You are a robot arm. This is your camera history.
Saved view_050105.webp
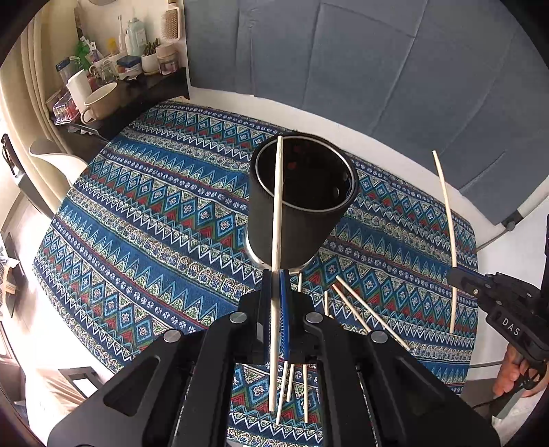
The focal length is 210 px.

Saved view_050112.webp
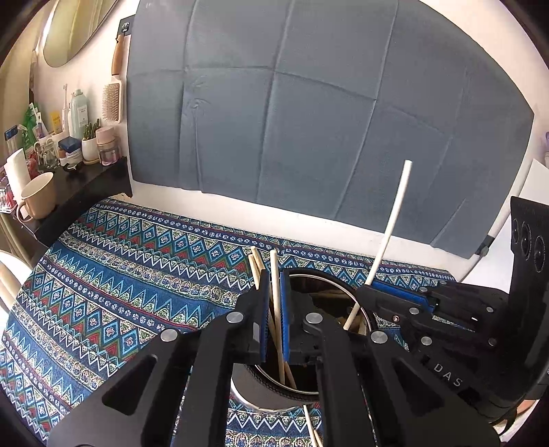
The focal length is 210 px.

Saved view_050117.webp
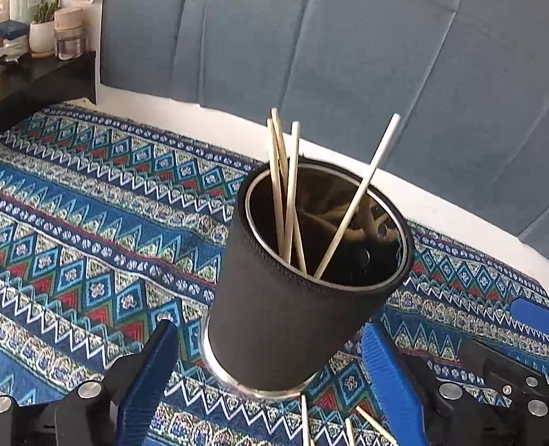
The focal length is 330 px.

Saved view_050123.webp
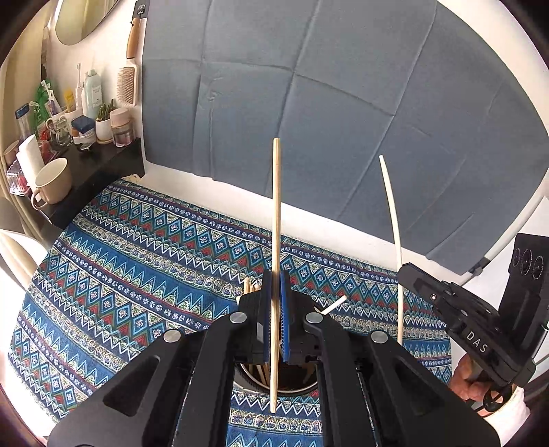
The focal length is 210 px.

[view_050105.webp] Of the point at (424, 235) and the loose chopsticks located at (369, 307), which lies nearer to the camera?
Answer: the loose chopsticks located at (369, 307)
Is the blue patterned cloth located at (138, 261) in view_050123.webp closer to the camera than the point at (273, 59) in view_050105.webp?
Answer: yes
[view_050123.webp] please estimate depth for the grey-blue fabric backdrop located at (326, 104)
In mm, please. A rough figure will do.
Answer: 347 millimetres
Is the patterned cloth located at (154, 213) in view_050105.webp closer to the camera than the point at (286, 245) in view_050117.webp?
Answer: no
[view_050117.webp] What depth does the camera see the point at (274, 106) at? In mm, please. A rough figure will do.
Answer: 534 millimetres
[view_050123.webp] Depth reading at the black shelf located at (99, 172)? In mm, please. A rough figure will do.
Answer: 382 millimetres
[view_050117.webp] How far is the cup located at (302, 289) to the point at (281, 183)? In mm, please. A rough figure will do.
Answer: 73 millimetres
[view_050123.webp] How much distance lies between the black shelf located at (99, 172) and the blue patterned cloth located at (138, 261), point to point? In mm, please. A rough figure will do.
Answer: 269 millimetres
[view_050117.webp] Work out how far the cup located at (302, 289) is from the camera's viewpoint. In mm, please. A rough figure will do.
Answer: 150 millimetres
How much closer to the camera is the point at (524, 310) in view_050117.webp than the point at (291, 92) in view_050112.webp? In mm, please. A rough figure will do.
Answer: 168 millimetres
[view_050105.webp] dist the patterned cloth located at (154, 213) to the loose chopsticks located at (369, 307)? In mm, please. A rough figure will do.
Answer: 392 millimetres
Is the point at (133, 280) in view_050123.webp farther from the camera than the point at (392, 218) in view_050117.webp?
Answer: yes
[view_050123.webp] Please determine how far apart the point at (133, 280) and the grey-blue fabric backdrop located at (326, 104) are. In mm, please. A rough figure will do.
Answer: 486 millimetres
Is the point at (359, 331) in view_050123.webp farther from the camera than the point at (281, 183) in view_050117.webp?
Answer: yes
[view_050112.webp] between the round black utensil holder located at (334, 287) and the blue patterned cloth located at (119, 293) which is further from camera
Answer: the blue patterned cloth
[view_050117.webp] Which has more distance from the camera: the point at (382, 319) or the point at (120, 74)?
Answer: the point at (120, 74)
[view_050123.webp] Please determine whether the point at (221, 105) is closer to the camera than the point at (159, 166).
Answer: yes
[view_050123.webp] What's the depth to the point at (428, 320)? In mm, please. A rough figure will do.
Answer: 402 millimetres
